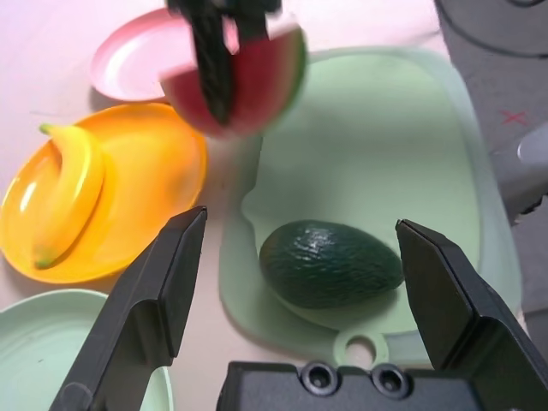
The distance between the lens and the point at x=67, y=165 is 320 mm.
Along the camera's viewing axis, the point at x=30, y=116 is 430 mm out.
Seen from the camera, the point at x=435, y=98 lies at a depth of 308 mm.
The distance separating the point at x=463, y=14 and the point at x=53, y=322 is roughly 2107 mm.
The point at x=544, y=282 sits 969 mm from the camera.
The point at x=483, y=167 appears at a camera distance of 260 mm.
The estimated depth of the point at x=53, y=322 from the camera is 249 mm.
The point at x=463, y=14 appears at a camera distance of 1685 mm.
